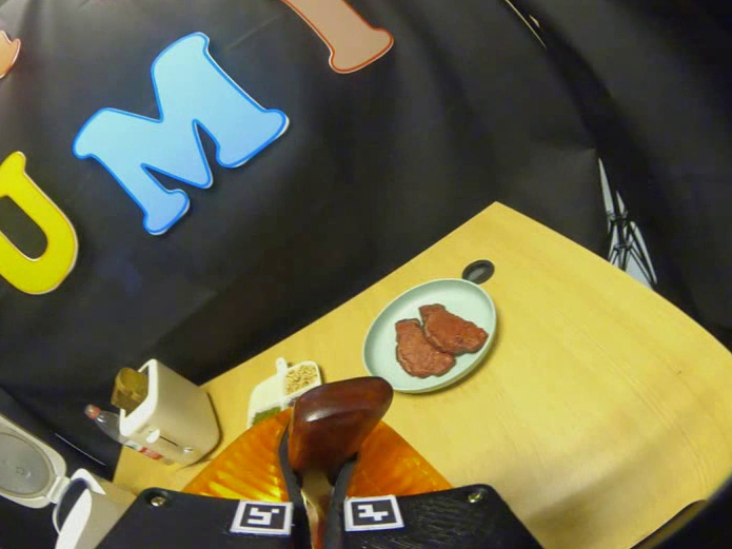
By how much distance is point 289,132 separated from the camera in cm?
51.2

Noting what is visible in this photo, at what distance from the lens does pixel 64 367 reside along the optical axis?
0.57m

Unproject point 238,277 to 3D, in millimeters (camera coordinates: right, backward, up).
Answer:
(-240, -607, -8)

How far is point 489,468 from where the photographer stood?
0.925ft

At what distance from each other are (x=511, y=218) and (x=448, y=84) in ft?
0.99

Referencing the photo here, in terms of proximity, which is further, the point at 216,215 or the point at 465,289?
the point at 216,215

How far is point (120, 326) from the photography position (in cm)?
58.2

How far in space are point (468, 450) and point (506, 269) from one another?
0.30 m

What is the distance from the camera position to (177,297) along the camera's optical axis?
0.59 m

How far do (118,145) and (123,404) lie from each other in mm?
532

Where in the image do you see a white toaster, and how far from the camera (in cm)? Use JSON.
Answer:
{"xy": [169, 411], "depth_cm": 45.2}

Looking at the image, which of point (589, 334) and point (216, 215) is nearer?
point (589, 334)

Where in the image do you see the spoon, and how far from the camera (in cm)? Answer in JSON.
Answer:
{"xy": [336, 420], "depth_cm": 8.3}

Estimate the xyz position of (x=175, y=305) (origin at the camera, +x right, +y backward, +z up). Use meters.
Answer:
(-0.379, -0.598, -0.073)

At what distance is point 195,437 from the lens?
47.2 centimetres

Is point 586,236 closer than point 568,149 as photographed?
No

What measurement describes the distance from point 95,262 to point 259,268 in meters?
0.35

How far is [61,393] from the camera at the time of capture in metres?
0.57

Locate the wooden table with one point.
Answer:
(615,406)

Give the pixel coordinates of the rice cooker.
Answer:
(15, 468)

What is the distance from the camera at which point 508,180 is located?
2.074 feet
